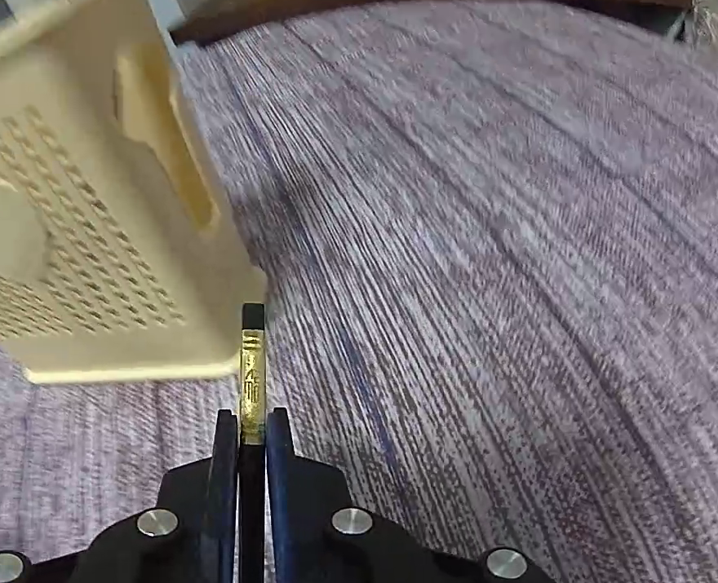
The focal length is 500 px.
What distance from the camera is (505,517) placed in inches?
5.69

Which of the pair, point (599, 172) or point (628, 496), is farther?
point (599, 172)

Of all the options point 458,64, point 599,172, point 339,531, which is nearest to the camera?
point 339,531

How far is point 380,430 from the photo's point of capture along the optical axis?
17.4 centimetres

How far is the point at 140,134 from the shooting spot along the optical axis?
13.2 centimetres

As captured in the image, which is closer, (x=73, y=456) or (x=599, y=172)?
(x=73, y=456)

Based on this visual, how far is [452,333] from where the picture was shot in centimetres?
19.6

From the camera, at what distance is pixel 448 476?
0.158 metres

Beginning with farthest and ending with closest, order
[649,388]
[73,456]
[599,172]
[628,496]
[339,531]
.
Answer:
1. [599,172]
2. [73,456]
3. [649,388]
4. [628,496]
5. [339,531]

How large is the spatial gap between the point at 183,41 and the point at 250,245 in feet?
2.081

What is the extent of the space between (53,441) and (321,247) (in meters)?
0.159

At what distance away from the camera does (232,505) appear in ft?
0.278

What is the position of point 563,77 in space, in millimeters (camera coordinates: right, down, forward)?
(152, -148, 313)

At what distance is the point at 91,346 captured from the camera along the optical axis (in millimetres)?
193

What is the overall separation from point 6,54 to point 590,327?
21.3 centimetres

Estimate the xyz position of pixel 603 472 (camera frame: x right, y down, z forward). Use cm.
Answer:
(8.4, 5.8, 14.6)

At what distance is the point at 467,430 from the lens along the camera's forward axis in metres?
0.168

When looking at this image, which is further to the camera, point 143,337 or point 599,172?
point 599,172

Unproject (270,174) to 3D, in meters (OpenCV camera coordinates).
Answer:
(-0.053, -0.072, 0.298)

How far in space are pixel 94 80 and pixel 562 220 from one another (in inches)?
7.94

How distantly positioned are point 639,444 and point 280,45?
0.465 meters

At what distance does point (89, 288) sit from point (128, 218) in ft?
0.143

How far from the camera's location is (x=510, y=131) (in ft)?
0.920
